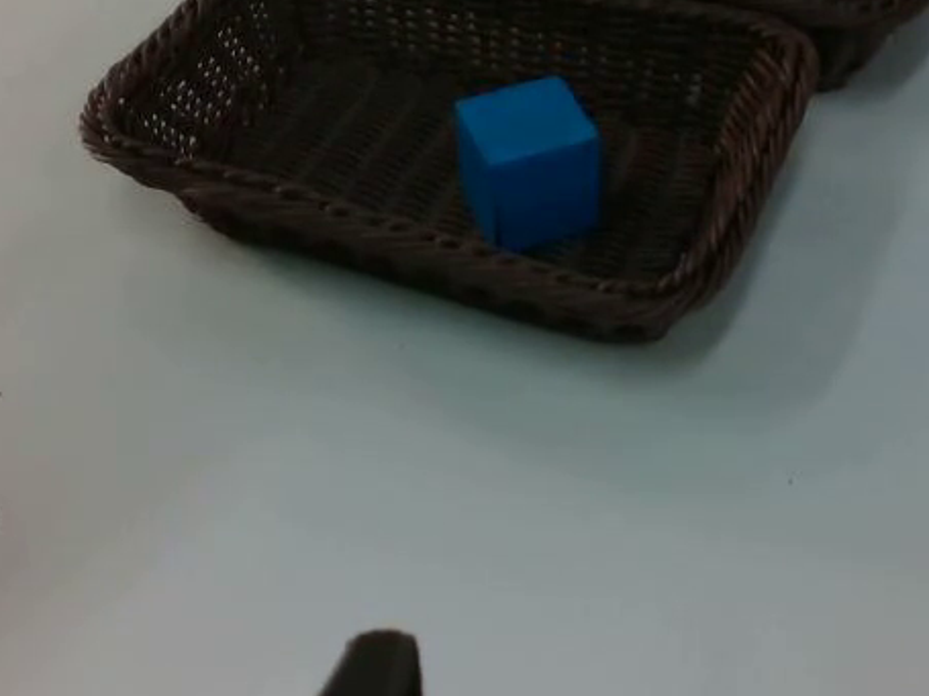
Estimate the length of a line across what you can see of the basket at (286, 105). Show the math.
True size ≈ 29.2 cm
Opposite edges: (144, 43), (764, 198)
Apparent size = √((764 - 144)² + (198 - 43)²) = 639 px
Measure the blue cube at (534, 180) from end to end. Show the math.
True size ≈ 6.9 cm
Opposite edges: (511, 86), (550, 242)
Apparent size = √((550 - 511)² + (242 - 86)²) = 161 px
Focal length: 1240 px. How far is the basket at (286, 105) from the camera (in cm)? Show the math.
Distance from the camera = focal length · true size / apparent size = 1240 · 29.2 / 639 = 56.7 cm
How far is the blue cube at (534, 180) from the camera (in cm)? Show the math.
Distance from the camera = focal length · true size / apparent size = 1240 · 6.9 / 161 = 53.1 cm
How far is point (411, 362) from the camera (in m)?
0.53
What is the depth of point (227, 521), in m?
0.48
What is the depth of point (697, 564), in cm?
45.2
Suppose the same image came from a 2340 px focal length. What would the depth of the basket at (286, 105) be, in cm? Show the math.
Distance from the camera = focal length · true size / apparent size = 2340 · 29.2 / 639 = 106.9 cm
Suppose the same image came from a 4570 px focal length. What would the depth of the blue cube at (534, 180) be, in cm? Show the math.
Distance from the camera = focal length · true size / apparent size = 4570 · 6.9 / 161 = 195.9 cm
